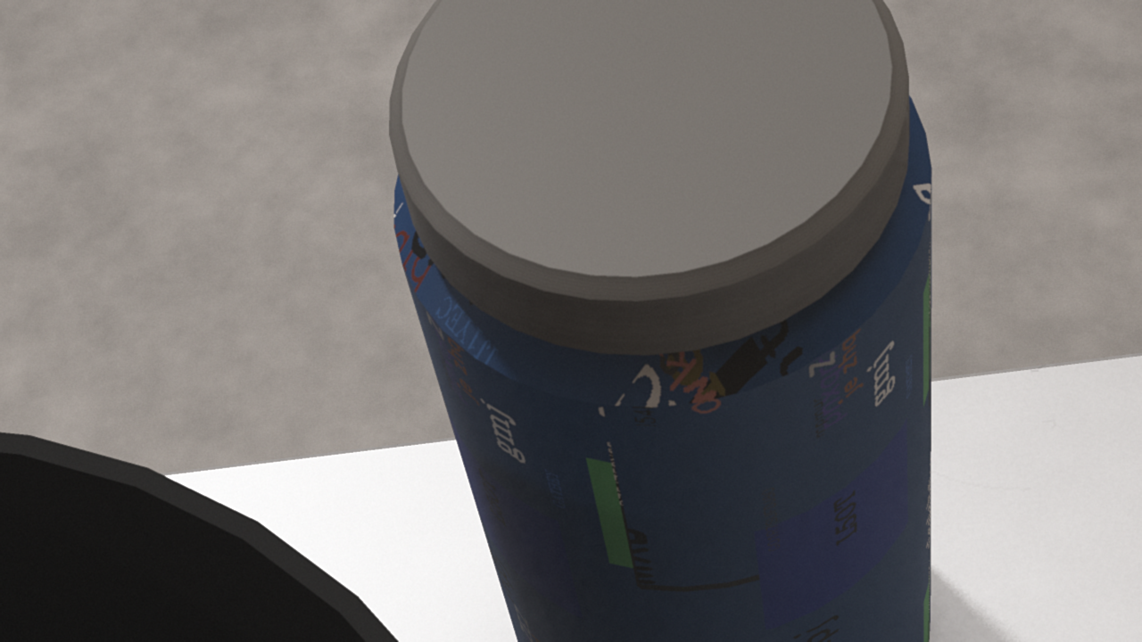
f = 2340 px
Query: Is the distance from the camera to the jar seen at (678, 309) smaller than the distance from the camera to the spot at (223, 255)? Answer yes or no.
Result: Yes
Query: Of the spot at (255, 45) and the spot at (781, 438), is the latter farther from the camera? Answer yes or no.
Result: No
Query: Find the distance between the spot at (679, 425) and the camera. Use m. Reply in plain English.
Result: The depth is 0.284 m.
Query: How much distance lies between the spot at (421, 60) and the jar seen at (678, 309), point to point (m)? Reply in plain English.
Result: My estimate is 0.049 m.
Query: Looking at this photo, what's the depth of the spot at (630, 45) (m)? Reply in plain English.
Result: It's about 0.287 m away.
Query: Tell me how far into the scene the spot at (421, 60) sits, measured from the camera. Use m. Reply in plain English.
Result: Estimated at 0.290 m.
